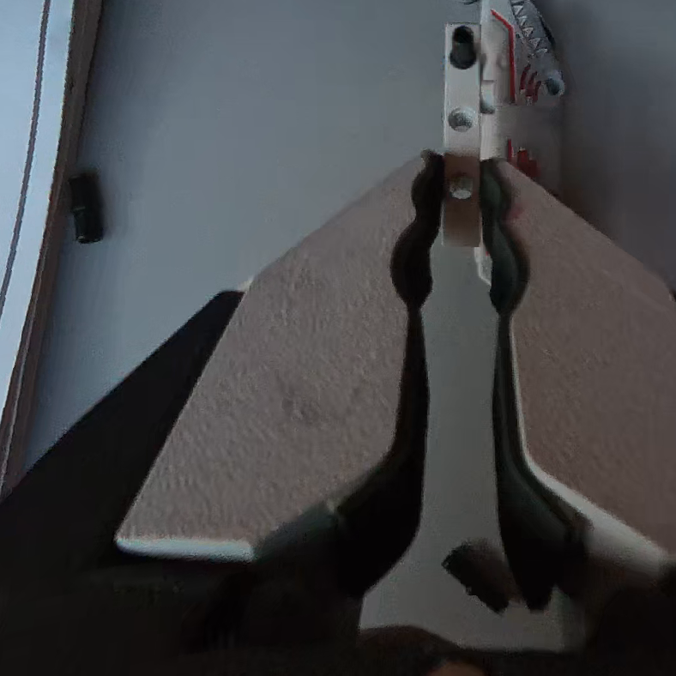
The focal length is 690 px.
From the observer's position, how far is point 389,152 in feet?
0.583

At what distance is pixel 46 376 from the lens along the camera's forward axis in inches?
6.82

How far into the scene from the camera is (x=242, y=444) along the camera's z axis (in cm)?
8.0

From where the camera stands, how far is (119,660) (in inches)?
2.57

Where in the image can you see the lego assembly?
[488, 63]

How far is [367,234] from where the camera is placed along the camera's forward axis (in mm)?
107

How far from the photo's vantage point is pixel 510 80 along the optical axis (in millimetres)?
161
